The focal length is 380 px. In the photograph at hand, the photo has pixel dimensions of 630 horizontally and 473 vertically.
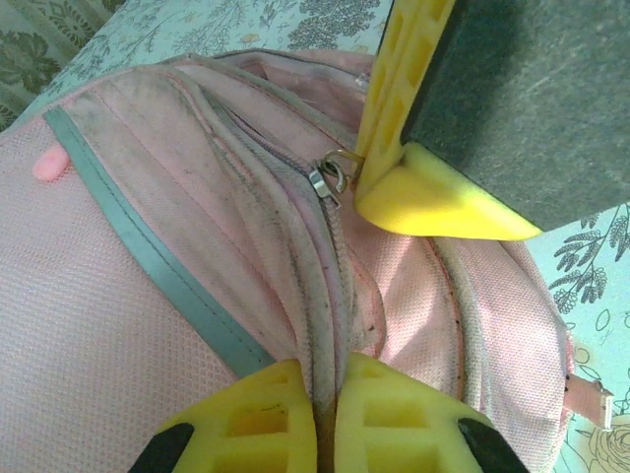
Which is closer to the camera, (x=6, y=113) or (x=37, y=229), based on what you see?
(x=37, y=229)

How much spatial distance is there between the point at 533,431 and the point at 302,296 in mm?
93

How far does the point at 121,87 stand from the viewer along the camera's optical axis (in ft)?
0.539

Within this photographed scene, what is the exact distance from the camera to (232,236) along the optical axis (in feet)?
0.371

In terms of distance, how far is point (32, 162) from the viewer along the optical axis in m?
0.159

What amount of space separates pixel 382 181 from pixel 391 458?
0.159 feet

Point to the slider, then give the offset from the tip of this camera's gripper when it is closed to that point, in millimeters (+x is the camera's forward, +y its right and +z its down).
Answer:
[320, 183], offset (-4, -1, -47)

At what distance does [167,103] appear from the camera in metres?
0.150

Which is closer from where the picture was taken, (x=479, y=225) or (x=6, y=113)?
(x=479, y=225)

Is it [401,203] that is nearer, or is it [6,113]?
[401,203]

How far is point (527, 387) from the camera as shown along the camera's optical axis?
117 millimetres

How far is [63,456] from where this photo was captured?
3.95 inches

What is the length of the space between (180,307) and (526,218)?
3.54 inches

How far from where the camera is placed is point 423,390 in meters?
0.073

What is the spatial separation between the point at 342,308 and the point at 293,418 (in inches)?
0.91

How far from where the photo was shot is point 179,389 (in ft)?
0.333

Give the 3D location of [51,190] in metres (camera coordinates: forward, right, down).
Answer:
(0.145, -0.102, -0.018)

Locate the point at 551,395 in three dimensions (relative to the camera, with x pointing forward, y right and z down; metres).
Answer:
(0.119, 0.073, 0.050)
